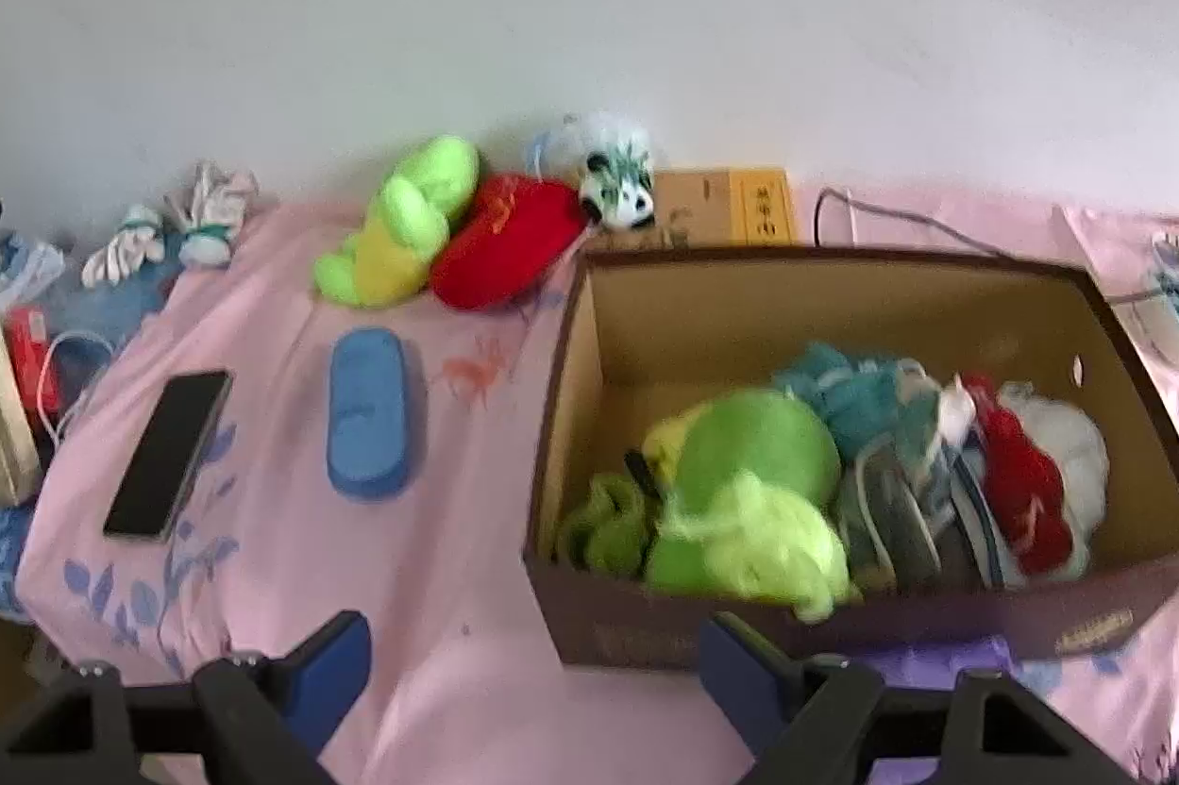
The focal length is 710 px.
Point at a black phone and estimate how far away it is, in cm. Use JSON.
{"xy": [170, 453], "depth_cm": 50.7}
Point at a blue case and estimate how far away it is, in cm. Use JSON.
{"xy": [367, 425], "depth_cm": 45.2}
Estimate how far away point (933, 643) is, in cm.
25.1
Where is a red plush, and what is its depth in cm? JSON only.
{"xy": [1018, 487], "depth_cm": 27.0}
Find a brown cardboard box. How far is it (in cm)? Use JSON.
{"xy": [830, 637], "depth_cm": 25.2}
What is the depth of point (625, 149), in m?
0.55
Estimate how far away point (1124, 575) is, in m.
0.20
